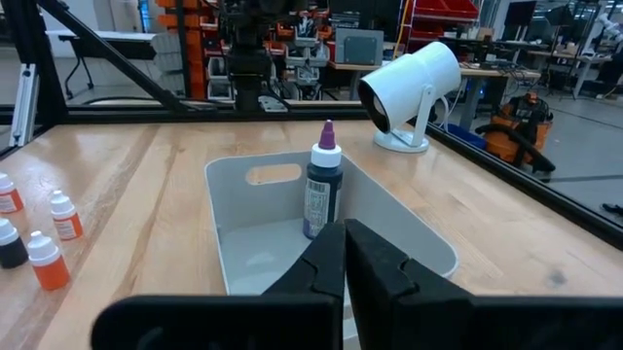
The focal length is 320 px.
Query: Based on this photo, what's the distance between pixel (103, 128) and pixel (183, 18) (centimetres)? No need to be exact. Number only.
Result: 195
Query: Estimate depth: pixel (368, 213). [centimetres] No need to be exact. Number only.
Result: 28
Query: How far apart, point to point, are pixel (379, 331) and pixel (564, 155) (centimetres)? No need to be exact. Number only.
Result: 369
